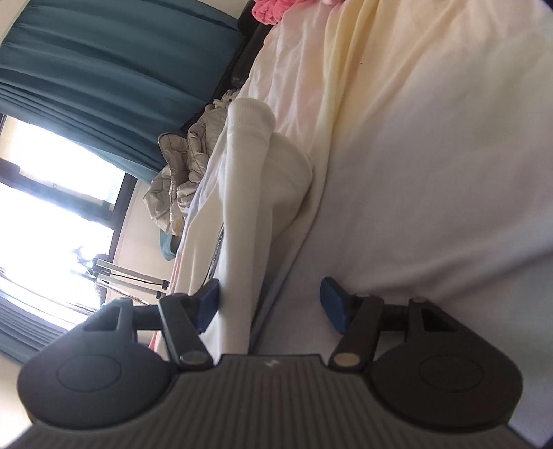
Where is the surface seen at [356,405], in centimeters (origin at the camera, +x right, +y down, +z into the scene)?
(1.7, 3.8, 4.1)

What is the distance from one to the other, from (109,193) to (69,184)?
0.323 metres

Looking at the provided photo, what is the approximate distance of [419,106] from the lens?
4.88 inches

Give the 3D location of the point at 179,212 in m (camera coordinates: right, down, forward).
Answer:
(-0.411, -0.048, 1.102)

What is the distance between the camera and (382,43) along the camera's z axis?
17.0 centimetres

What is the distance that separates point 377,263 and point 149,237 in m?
1.627

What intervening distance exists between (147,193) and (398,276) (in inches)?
52.66

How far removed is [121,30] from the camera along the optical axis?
107.7 centimetres

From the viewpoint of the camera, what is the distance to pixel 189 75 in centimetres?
134.6

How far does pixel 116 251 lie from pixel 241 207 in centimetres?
169.7

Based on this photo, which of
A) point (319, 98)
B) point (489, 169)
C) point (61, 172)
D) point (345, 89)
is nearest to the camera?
point (489, 169)

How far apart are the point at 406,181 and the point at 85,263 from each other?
1.410 m

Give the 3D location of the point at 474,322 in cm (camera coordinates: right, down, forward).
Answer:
(7.8, 3.9, 7.1)

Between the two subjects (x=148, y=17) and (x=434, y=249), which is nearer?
(x=434, y=249)

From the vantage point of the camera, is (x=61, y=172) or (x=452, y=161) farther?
(x=61, y=172)

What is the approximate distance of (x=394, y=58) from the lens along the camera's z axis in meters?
0.154

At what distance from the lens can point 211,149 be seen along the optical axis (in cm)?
102.0

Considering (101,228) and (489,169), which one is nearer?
(489,169)

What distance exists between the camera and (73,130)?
1.114 m

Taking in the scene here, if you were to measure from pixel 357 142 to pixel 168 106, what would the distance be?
149.8 cm

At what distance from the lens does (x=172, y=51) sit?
1.264 meters

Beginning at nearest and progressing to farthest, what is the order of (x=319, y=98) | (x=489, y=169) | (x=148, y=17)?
(x=489, y=169)
(x=319, y=98)
(x=148, y=17)

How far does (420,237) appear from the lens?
10.6 centimetres
